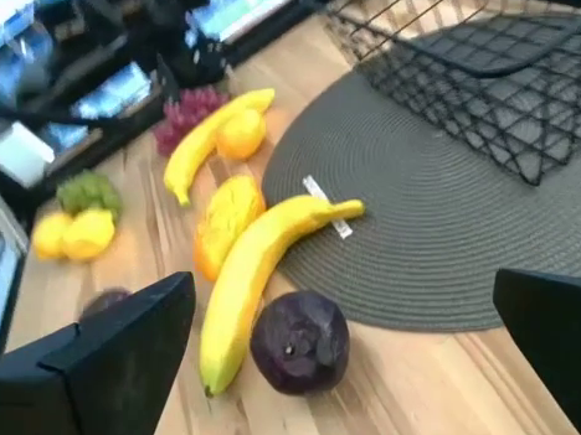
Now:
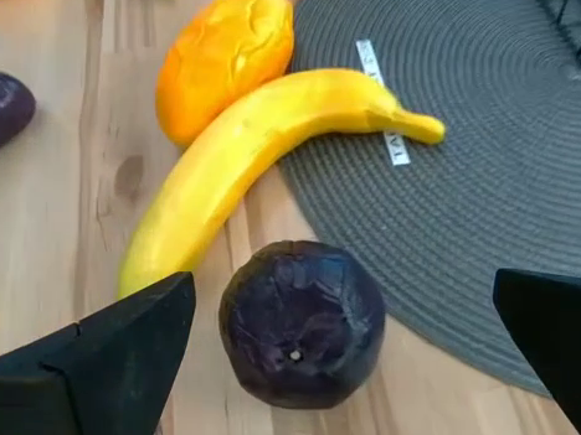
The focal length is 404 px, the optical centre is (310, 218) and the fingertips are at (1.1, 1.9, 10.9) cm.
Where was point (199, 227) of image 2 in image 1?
[234, 322]
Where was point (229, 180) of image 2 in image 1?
[244, 288]
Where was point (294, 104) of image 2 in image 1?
[268, 228]
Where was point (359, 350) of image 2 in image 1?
[331, 342]
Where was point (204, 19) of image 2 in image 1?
[206, 210]
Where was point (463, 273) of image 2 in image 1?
[404, 279]
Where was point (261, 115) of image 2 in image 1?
[251, 243]
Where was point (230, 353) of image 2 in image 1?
[263, 371]
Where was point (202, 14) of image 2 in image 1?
[206, 208]
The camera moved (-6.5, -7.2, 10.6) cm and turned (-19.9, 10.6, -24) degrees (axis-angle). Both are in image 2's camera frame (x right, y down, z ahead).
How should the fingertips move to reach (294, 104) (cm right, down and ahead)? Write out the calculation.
In image 1: (268, 228)
Lens distortion: small
Without the rotation = (268, 228) rotated by (19.9, -10.6, 24) degrees = (217, 47)
Parallax in x = 217 - 294 = -77 px
Pixels from centre = 217 - 310 = -93 px
Depth = (focal length * move right - pixels from centre * move ahead) / parallax = (404 * (-6.5) - (-93) * 10.6) / (-77) = (-2626 - (-985.8)) / (-77) = -1640.2 / (-77) = 21.3 cm
Right of the camera = (x - centre x) * depth / focal length = (294 - 310) * 21.3 / 404 = -0.8 cm
Down from the camera = (y - centre y) * depth / focal length = (104 - 218) * 21.3 / 404 = -6.0 cm
From the fingertips = (right, down, depth) - fingertips = (-0.8, -6.0, 21.3) - (1.1, 1.9, 10.9) = (-1.9, -7.9, 10.4) cm
Between the fingers? no
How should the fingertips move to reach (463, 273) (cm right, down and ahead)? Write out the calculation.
In image 1: (404, 279)
Lens distortion: small
Without the rotation = (404, 279) rotated by (19.9, -10.6, 24) degrees = (326, 158)
Parallax in x = 326 - 463 = -137 px
Pixels from centre = 326 - 310 = 16 px
Depth = (focal length * move right - pixels from centre * move ahead) / parallax = (404 * (-6.5) - 16 * 10.6) / (-137) = (-2626 - 169.6) / (-137) = -2795.6 / (-137) = 20.4 cm
Right of the camera = (x - centre x) * depth / focal length = (463 - 310) * 20.4 / 404 = 7.7 cm
Down from the camera = (y - centre y) * depth / focal length = (273 - 218) * 20.4 / 404 = 2.8 cm
From the fingertips = (right, down, depth) - fingertips = (7.7, 2.8, 20.4) - (1.1, 1.9, 10.9) = (6.6, 0.9, 9.5) cm
Between the fingers? no
